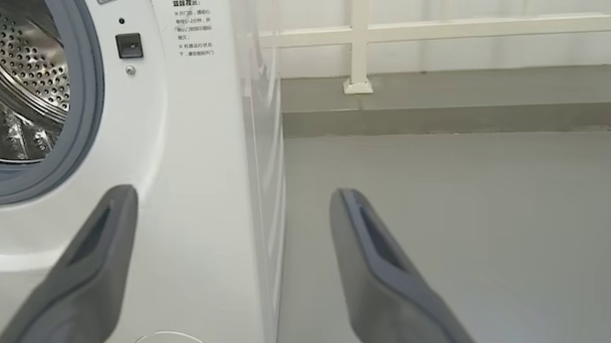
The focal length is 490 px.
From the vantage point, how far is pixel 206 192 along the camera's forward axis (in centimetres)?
44.3

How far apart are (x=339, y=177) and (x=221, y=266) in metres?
0.578

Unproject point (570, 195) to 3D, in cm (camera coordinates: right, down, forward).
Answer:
(46.5, 3.9, 98.3)

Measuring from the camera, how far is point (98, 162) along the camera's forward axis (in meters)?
0.449

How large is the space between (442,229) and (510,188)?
19.3 cm

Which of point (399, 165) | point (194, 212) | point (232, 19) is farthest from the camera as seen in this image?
point (399, 165)

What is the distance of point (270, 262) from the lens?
601mm

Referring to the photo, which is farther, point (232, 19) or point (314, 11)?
point (314, 11)

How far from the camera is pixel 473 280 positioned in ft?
2.628

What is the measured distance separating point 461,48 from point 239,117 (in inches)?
42.05

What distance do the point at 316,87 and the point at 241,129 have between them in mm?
877

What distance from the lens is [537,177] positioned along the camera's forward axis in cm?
103.7

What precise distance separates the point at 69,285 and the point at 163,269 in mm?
441

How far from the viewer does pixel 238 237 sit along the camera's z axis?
468 millimetres

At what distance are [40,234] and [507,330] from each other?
597 millimetres

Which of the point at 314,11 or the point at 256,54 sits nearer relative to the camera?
the point at 256,54

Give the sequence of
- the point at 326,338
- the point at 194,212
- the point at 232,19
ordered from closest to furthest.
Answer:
the point at 232,19, the point at 194,212, the point at 326,338

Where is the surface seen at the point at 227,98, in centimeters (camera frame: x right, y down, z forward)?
(-6.3, -5.8, 39.4)

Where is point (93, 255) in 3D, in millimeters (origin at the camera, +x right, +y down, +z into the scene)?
(-36, 14, 81)

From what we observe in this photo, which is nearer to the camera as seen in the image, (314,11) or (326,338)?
(326,338)

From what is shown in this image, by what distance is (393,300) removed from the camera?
0.267 feet

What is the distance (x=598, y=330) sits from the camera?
722mm

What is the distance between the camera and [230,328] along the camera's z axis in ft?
1.746
